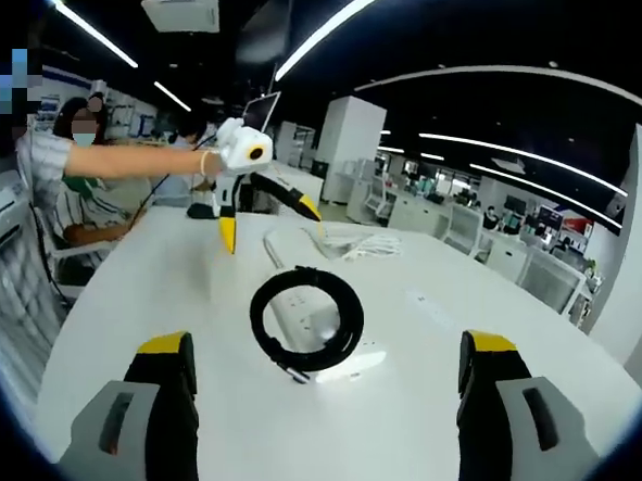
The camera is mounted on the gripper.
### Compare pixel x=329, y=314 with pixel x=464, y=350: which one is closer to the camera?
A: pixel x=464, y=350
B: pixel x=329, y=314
A

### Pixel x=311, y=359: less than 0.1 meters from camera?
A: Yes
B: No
B

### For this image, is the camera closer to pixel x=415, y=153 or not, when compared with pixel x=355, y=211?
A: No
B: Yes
A

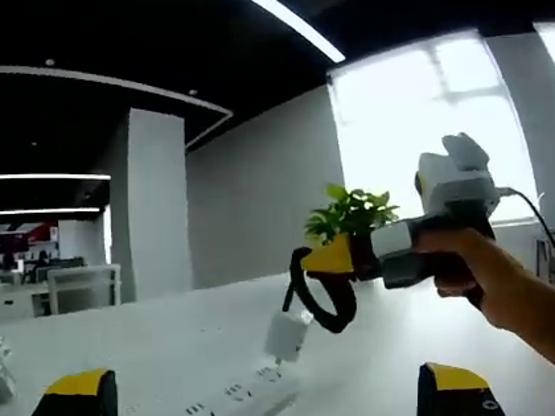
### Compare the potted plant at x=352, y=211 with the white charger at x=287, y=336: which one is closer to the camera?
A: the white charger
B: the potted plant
A

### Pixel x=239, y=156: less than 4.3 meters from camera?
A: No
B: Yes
B

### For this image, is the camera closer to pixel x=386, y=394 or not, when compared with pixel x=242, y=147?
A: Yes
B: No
A

